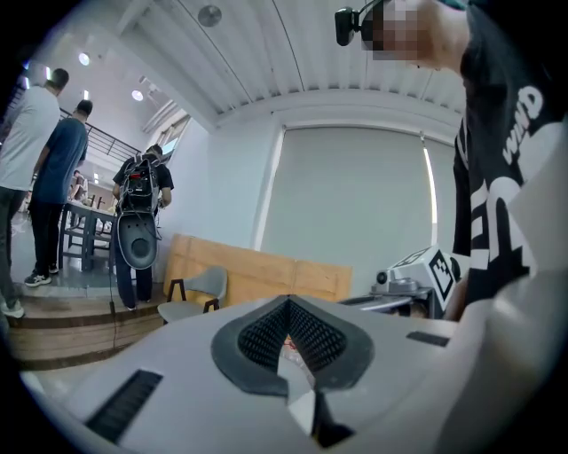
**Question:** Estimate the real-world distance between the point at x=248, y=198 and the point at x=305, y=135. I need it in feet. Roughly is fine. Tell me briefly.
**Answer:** Close to 3 feet.

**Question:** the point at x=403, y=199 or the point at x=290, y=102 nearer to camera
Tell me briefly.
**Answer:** The nearer one is the point at x=403, y=199.

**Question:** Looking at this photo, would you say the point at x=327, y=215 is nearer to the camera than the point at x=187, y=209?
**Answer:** Yes.

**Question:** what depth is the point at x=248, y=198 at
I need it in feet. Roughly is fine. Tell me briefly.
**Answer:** 4 feet from the camera.

